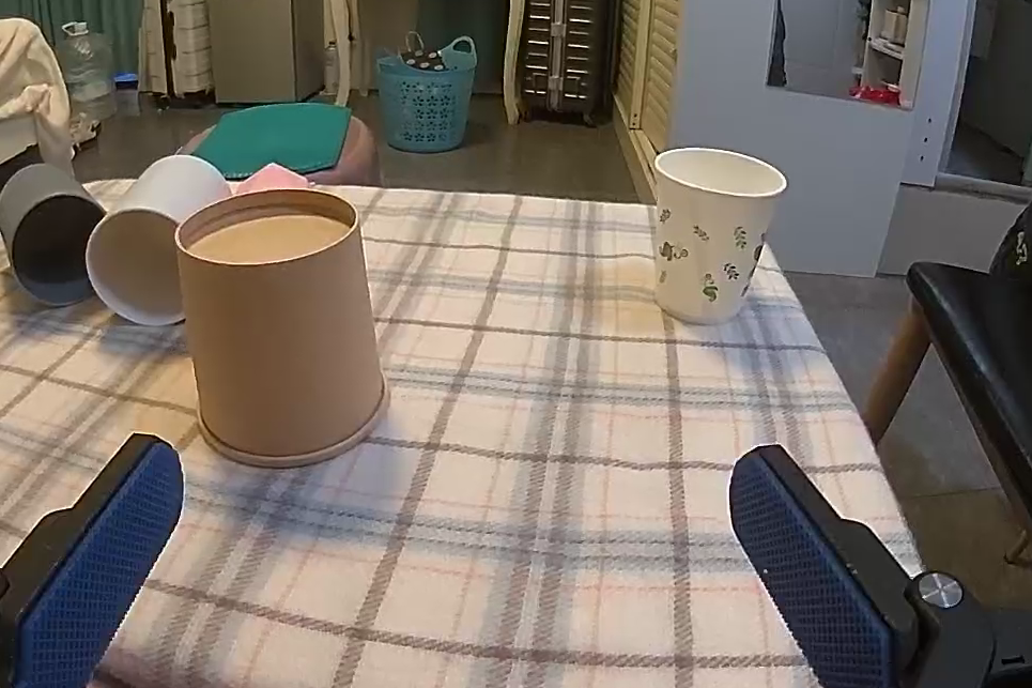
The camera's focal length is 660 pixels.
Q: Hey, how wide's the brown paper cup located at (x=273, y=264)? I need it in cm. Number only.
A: 7.4
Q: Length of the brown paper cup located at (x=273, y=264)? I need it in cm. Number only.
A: 11.4
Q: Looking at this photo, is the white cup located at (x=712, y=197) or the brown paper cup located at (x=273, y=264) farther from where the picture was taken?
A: white cup
